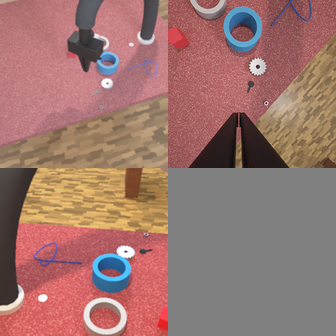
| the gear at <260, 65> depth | 11 inches |
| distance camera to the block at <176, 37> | 8 inches |
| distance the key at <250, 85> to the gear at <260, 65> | 3 inches |
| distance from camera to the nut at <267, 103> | 12 inches |
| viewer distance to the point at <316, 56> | 43 inches |
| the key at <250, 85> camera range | 12 inches |
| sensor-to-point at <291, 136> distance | 44 inches |
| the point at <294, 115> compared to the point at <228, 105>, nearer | the point at <228, 105> |
